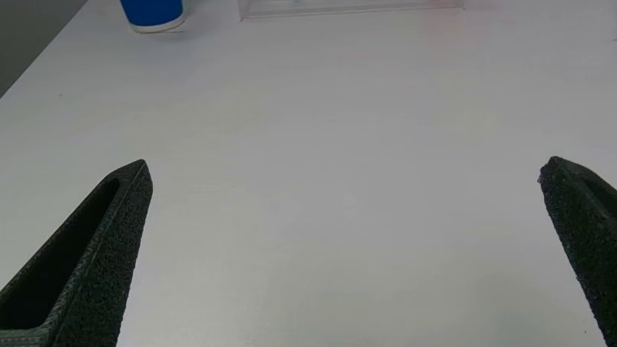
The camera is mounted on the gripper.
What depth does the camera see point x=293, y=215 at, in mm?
298 mm from the camera.
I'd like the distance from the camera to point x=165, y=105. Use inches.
16 in, roughly.
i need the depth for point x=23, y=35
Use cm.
Close to 81 cm.
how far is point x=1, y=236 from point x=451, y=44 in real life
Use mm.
I get 388 mm.
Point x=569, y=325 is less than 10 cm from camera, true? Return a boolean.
False
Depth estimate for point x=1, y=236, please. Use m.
Close to 0.30 m.
